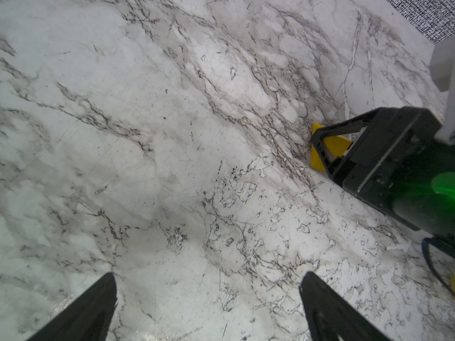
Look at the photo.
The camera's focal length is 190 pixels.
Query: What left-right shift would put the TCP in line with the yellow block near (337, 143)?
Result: I need to move sideways to line up with the yellow block near (337, 143), and the move is 156 mm to the right.
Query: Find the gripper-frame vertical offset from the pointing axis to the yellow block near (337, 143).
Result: In the gripper frame, the vertical correction needed to align with the yellow block near (337, 143) is 17 mm up.
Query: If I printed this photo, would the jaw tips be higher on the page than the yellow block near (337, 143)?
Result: No.
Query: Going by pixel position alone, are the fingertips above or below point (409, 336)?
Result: In the image, the fingertips are above point (409, 336).
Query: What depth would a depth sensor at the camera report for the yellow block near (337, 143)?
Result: The z-distance from the camera to the yellow block near (337, 143) is 227 mm.
